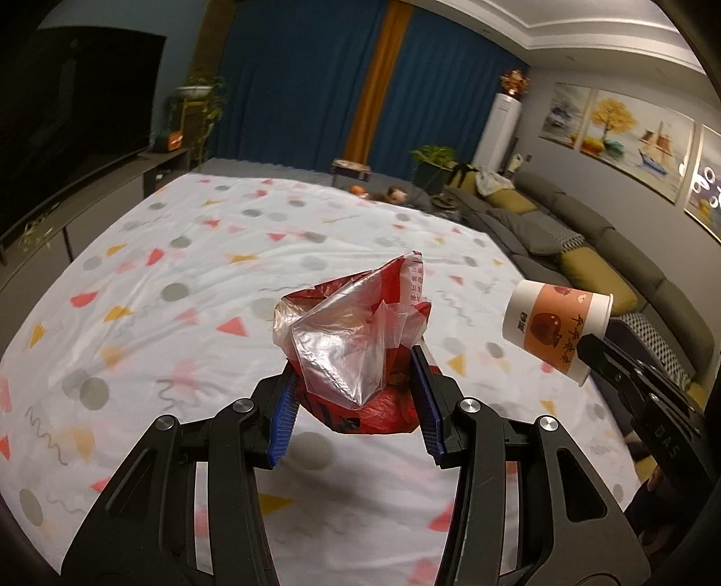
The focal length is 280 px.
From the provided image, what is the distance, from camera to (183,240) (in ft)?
1.014

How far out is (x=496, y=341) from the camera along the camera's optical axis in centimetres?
31.6

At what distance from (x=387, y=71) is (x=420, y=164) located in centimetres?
206.3

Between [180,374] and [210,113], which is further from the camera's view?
[210,113]

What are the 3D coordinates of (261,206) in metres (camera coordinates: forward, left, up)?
(0.439, 0.165, 0.138)

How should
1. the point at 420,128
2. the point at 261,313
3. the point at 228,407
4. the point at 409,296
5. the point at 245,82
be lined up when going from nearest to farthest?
the point at 228,407
the point at 409,296
the point at 261,313
the point at 245,82
the point at 420,128

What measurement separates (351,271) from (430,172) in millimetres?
1130

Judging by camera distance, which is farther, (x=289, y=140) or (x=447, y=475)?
(x=289, y=140)

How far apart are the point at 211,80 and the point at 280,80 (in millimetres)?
1050

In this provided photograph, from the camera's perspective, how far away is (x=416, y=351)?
0.105m

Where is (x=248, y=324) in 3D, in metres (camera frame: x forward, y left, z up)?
(0.238, 0.100, -0.034)

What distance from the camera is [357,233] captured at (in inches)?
17.58

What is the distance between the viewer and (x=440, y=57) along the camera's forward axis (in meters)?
2.238

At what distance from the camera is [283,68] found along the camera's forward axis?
2.221 m

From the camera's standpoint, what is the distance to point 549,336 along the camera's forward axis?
153 mm

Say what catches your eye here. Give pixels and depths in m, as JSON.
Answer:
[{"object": "patterned white sheet", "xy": [180, 271], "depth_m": 0.264}]

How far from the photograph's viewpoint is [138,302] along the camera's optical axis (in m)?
0.211

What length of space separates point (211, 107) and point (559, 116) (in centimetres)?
337.2
